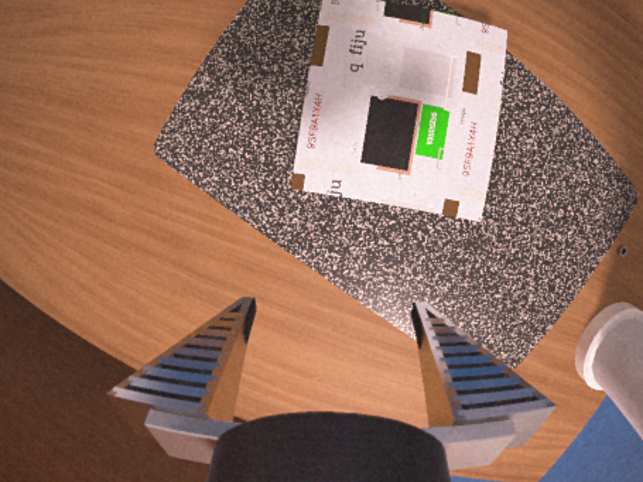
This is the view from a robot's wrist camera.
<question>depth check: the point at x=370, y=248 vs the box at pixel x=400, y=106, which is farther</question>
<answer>The point at x=370, y=248</answer>
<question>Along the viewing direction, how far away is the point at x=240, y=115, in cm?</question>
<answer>24.5 centimetres</answer>
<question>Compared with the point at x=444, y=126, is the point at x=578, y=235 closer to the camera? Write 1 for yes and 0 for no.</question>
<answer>0</answer>
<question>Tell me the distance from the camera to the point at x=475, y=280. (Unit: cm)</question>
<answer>25.1 centimetres</answer>
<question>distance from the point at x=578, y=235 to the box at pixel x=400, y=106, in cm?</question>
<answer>18.5 centimetres</answer>
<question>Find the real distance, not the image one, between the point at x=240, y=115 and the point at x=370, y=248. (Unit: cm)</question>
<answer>14.1 centimetres</answer>
